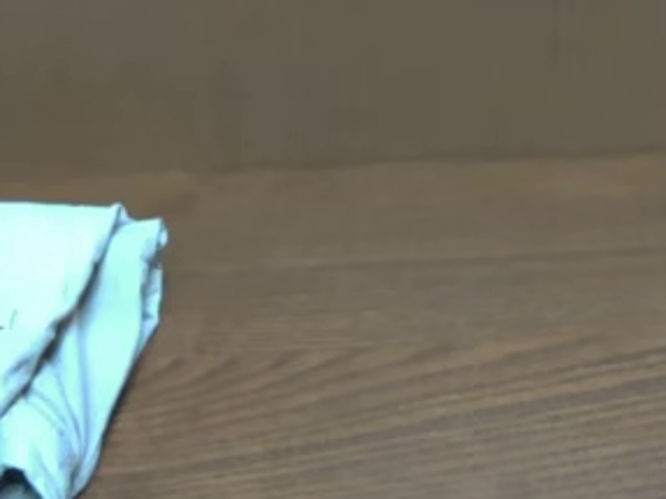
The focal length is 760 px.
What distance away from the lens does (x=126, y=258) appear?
399 mm

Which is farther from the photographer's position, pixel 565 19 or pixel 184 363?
pixel 565 19

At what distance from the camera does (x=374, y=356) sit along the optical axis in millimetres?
397

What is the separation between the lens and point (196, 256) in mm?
490

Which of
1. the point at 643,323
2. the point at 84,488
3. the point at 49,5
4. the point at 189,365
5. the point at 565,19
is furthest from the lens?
the point at 565,19

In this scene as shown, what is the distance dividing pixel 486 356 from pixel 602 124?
1.011ft

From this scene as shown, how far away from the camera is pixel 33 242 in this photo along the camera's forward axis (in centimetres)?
39.2

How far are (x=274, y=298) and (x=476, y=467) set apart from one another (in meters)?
0.17

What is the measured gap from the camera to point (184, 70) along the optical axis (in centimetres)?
56.8

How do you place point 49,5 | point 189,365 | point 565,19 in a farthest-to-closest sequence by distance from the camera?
point 565,19
point 49,5
point 189,365

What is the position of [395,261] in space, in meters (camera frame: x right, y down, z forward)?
(0.040, 0.008, 0.483)

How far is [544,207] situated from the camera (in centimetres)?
54.8

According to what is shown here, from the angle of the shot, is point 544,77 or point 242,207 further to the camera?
point 544,77

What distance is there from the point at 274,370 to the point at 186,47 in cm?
28.5

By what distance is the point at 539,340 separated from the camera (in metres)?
0.41

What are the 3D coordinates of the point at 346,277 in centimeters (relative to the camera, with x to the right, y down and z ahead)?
(0.8, 1.7, 46.6)

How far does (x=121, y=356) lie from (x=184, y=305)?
77mm

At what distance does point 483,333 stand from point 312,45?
10.60 inches

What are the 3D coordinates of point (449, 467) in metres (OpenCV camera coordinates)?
(0.050, 0.095, 0.327)

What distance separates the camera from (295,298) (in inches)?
17.53

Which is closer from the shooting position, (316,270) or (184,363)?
(184,363)

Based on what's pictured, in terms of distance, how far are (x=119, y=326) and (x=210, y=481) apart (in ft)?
0.33

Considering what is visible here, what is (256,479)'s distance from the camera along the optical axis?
1.055ft
